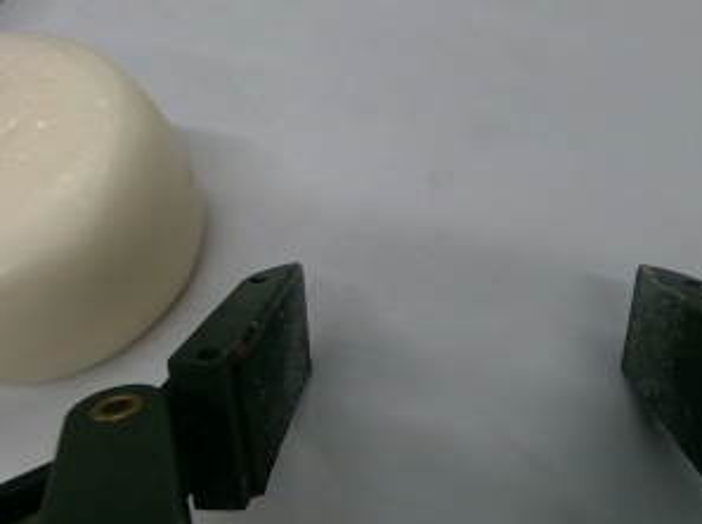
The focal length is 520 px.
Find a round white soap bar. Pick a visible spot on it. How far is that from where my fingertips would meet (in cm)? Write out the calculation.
Where the fingertips would meet: pixel (465, 312), depth ≈ 11.2 cm
Round white soap bar: pixel (65, 206), depth ≈ 8.1 cm
Forward = object depth − fingertip depth = 8.1 − 11.2 = -3.1 cm
Right of the fingertips ≈ -6.6 cm
Down from the fingertips ≈ -1.9 cm
Total distance = √(forward² + right² + down²) = √((-3.1)² + (-6.6)² + (-1.9)²) = 7.5 cm
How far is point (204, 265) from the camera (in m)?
0.117
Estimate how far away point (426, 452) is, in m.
0.098
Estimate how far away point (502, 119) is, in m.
0.139
